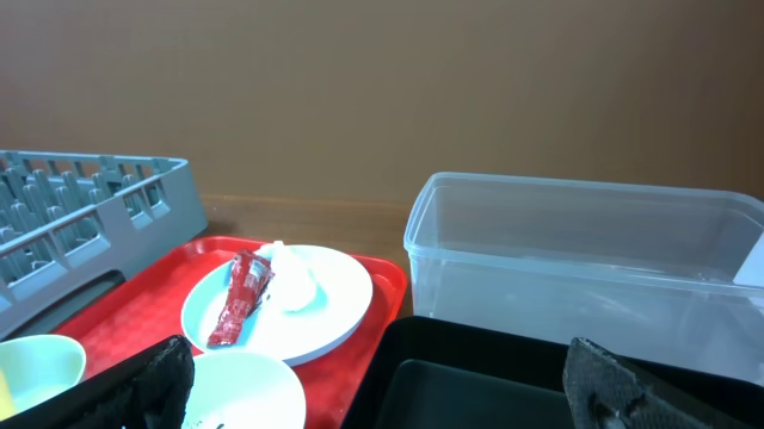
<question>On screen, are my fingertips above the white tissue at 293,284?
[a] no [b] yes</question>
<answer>a</answer>
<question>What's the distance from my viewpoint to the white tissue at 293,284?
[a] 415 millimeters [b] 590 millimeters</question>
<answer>a</answer>
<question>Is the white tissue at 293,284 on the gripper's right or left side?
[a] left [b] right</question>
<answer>a</answer>
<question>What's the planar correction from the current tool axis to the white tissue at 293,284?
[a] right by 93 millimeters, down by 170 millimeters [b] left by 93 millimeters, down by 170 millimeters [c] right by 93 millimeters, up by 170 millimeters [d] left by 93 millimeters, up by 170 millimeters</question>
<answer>b</answer>
